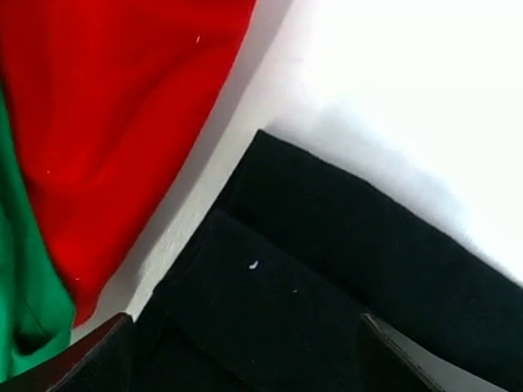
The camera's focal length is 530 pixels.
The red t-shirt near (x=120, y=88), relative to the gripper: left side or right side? Left
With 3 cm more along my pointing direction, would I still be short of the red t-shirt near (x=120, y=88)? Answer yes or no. Yes
